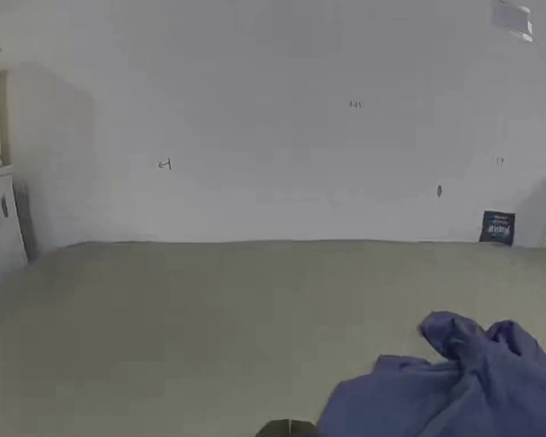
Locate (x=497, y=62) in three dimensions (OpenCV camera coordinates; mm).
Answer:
(841, -667, 985)

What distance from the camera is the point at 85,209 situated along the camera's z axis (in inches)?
43.75

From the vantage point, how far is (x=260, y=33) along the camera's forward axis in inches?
39.07

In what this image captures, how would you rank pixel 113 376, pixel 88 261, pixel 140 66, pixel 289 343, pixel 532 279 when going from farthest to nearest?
pixel 140 66
pixel 88 261
pixel 532 279
pixel 289 343
pixel 113 376

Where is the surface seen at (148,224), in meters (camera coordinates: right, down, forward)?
(-0.453, 0.009, 1.124)

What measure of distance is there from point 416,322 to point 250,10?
106.6cm

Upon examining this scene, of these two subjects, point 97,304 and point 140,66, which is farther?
point 140,66

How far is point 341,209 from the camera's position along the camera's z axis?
1113mm

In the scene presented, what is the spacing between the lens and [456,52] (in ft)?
3.239

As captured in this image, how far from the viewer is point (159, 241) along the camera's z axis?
1.137m

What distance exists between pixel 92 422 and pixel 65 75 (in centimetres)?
120.8

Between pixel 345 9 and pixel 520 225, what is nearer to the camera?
pixel 345 9

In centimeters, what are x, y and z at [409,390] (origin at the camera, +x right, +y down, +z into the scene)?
(17.4, 21.3, 34.1)

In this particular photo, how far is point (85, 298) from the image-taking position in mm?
633

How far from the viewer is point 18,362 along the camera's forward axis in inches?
15.70

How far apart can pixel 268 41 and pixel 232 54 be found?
12.4 cm

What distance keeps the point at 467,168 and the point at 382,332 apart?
895 mm

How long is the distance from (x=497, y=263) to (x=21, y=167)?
1.761 m

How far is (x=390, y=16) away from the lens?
970 mm

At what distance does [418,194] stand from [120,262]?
1019mm

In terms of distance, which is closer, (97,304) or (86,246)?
(97,304)

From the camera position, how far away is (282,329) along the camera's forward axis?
50.8 centimetres

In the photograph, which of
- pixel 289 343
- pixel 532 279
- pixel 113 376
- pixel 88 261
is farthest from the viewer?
pixel 88 261
